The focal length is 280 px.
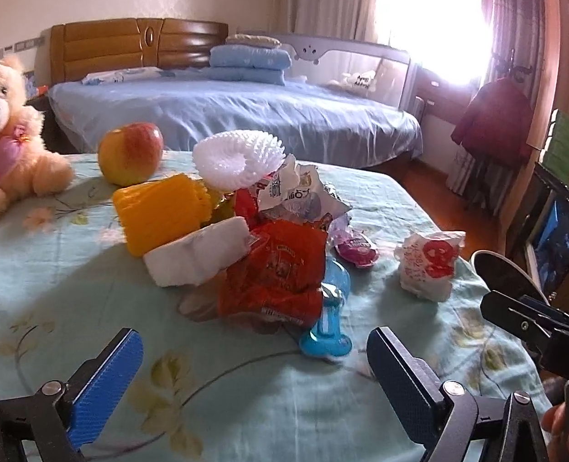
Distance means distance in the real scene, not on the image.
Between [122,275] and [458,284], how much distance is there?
13.33 inches

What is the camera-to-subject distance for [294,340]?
18.5 centimetres

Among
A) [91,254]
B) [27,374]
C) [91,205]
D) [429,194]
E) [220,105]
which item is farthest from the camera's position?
[429,194]

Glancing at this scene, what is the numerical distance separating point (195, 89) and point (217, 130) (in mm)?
727

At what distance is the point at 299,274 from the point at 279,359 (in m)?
0.057

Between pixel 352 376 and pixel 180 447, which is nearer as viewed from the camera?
pixel 180 447

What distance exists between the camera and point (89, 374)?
64 millimetres

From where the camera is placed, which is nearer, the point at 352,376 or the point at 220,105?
the point at 352,376

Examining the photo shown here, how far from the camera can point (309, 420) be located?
13.6 centimetres

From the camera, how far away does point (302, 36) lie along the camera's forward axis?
1.996 metres

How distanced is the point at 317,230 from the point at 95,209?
259 mm

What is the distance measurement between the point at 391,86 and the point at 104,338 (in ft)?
6.941

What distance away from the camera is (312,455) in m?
0.118

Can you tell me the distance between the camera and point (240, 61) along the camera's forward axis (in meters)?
1.548

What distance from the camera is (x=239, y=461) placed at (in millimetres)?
110

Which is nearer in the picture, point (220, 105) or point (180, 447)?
point (180, 447)

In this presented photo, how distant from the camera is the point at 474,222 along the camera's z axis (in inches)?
68.53

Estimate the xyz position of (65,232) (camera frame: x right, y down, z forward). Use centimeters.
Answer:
(-22.7, -0.2, 23.1)

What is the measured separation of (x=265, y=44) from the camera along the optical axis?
5.136 feet

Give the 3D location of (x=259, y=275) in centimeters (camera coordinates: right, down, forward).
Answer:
(-1.6, 2.8, 17.7)

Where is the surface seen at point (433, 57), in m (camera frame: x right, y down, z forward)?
(1.444, -1.631, 2.005)

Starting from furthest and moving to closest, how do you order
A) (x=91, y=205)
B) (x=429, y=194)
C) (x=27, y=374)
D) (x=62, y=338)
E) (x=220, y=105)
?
(x=429, y=194) > (x=220, y=105) > (x=91, y=205) > (x=62, y=338) > (x=27, y=374)

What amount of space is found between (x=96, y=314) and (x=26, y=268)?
105mm
